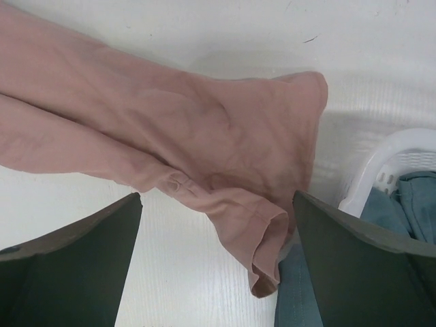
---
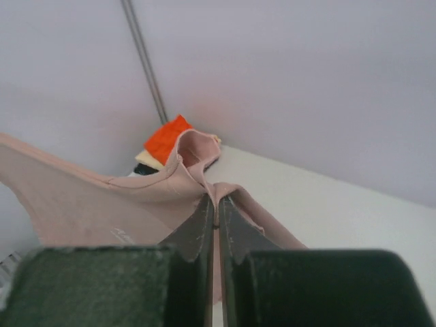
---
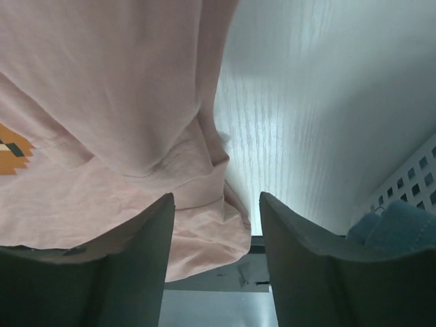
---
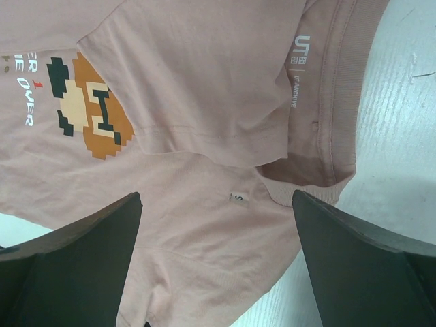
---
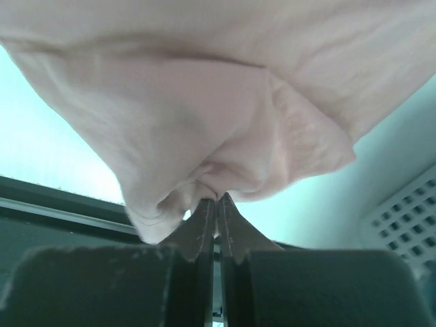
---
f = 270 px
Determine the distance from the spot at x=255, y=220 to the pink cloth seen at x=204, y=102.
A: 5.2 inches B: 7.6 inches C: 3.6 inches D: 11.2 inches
A: 5.2 inches
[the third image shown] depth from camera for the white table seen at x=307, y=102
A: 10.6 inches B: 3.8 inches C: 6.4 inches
C: 6.4 inches
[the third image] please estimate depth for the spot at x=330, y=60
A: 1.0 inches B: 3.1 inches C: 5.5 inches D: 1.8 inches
C: 5.5 inches
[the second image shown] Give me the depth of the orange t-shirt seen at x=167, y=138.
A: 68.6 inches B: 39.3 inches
B: 39.3 inches
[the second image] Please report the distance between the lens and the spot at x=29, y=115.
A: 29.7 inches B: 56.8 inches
A: 29.7 inches
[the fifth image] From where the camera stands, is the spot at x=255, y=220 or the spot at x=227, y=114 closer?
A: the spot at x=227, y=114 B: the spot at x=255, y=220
A: the spot at x=227, y=114
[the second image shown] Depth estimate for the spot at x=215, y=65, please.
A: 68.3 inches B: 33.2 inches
B: 33.2 inches
